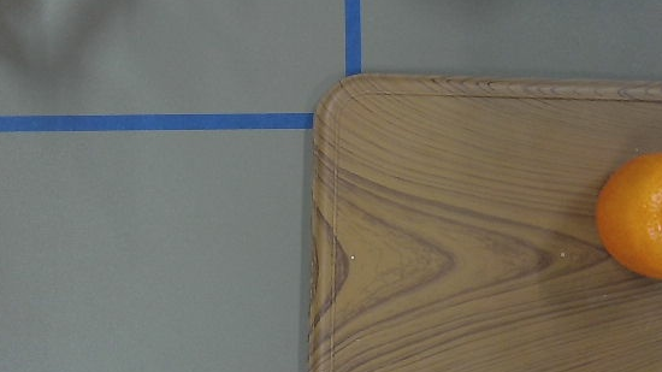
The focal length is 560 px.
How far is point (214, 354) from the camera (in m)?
0.346
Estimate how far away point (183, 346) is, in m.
0.347
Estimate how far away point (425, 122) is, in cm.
34.6
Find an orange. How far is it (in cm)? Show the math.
Pixel: (645, 217)
Opposite edges: (639, 155), (639, 275)
Apparent span = 275 − 155 = 120 px
Actual span ≈ 6.7 cm
Distance = focal length × actual span ÷ apparent span = 560 × 6.7 ÷ 120 = 31.3 cm
